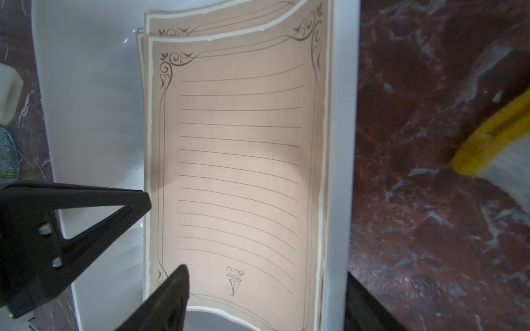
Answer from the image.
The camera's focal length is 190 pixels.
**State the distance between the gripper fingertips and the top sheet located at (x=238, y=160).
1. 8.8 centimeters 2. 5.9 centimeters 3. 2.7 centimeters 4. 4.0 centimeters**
1.

